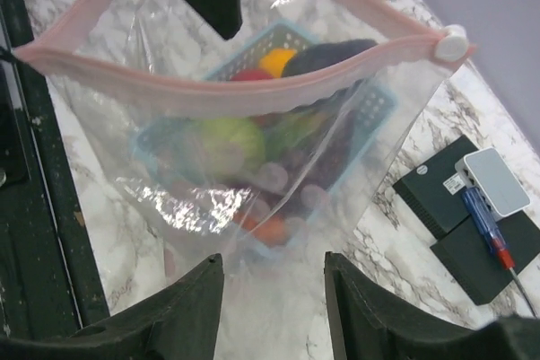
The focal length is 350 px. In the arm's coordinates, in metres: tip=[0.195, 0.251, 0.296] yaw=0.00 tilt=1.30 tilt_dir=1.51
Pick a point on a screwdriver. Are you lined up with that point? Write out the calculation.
Screwdriver: pixel (477, 207)
Where the gripper would land if it went straight down: (236, 334)
Offset right in the image ≈ 0.325 m
Offset up in the image ≈ 0.168 m
Image right, in the arm's axes = (cos(yaw), sin(yaw)) = (cos(0.00), sin(0.00)) = (1.000, 0.000)
Image up, in the arm's axes = (-sin(yaw), cos(yaw)) = (0.000, 1.000)
Move = offset right · image right + offset up · image up = 0.325 · (1.000, 0.000) + 0.168 · (0.000, 1.000) = (0.325, 0.168) m
New position = tip + move = (0.195, 0.251) + (0.325, 0.168) = (0.520, 0.419) m
Distance to move = √(0.325² + 0.168²) = 0.366 m
Lined up (within 0.02 m)? 0.366 ≥ 0.02, so no
